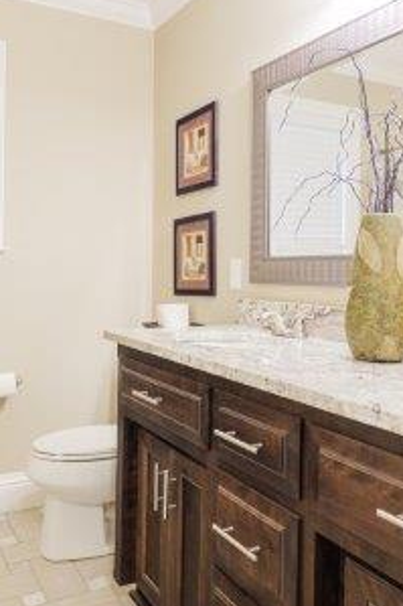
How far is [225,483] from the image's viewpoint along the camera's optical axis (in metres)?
1.37

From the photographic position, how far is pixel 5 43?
2.53 meters

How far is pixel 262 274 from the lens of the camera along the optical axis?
2163 mm

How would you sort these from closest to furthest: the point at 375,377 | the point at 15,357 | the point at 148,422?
the point at 375,377 < the point at 148,422 < the point at 15,357

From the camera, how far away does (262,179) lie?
2.14 m

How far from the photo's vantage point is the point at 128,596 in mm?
1997

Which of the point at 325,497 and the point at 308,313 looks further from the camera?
the point at 308,313

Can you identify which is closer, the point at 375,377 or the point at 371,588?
the point at 371,588

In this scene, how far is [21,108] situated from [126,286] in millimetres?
1004

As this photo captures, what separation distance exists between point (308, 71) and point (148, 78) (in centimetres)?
127

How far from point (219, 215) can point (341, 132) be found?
2.41ft

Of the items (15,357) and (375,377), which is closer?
(375,377)

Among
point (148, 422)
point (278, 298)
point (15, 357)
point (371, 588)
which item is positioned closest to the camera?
point (371, 588)

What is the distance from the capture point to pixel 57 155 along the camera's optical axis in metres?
2.70

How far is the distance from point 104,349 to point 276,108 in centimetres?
147

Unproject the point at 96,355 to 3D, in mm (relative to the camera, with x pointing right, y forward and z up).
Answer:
(-534, 2855, -257)

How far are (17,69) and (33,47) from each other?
14cm

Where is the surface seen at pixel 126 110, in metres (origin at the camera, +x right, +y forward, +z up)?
(-0.39, 2.87, 1.00)

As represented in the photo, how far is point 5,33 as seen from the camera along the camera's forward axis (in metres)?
2.53

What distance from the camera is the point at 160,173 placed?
2871 millimetres

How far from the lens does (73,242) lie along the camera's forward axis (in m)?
2.77

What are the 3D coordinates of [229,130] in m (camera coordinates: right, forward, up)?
(0.12, 2.34, 0.72)

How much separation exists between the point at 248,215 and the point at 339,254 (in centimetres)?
52
